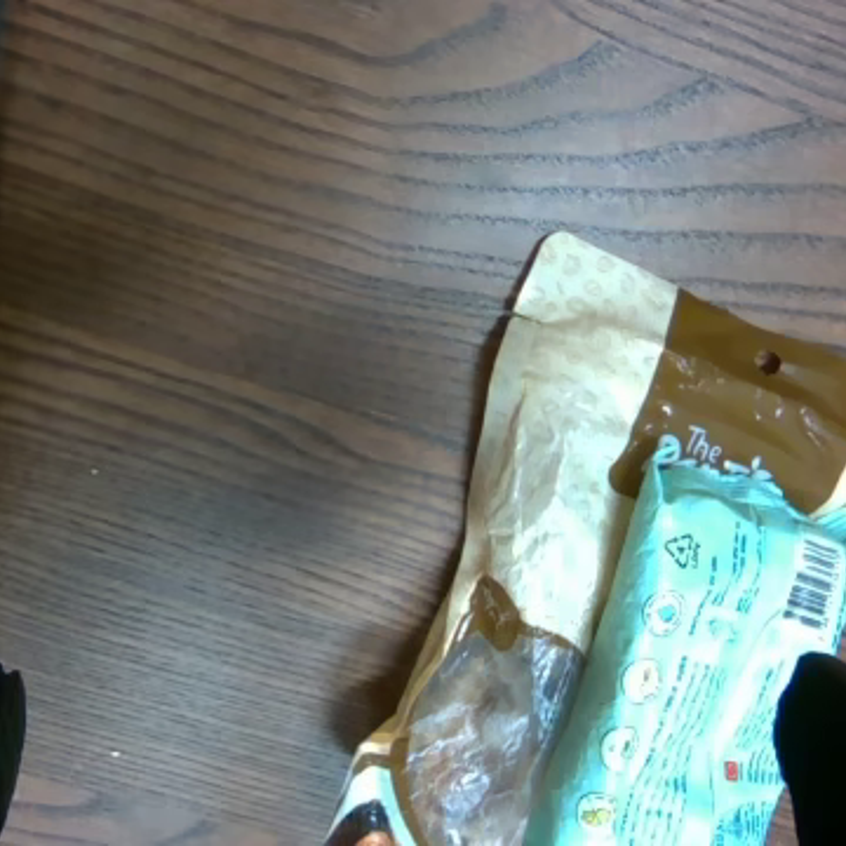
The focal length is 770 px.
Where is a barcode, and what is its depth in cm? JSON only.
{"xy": [818, 576], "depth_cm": 21.4}
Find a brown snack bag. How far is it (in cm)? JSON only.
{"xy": [635, 367], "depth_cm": 21.7}
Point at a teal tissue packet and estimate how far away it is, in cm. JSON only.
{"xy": [739, 572], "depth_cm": 20.7}
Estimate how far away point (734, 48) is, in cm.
21.0
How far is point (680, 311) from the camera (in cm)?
22.4
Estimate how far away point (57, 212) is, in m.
0.22
